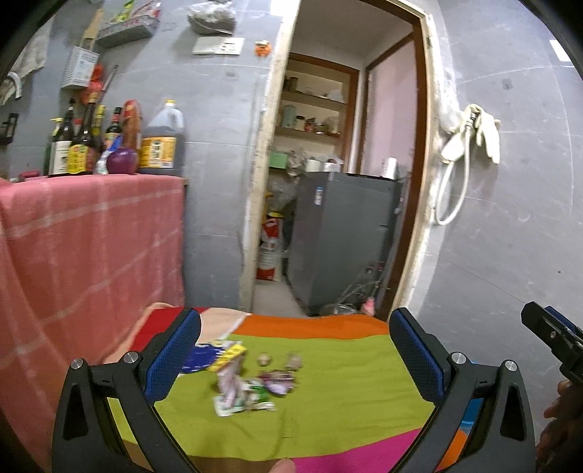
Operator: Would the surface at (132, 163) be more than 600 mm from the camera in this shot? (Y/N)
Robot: N
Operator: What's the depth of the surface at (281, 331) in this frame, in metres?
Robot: 0.374 m
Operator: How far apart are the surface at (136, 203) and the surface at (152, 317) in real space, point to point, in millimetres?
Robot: 206 mm
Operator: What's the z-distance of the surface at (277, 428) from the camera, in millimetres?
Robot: 186 mm
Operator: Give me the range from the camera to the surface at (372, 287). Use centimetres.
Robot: 120.4 cm
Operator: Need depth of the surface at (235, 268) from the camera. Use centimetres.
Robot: 75.3 cm
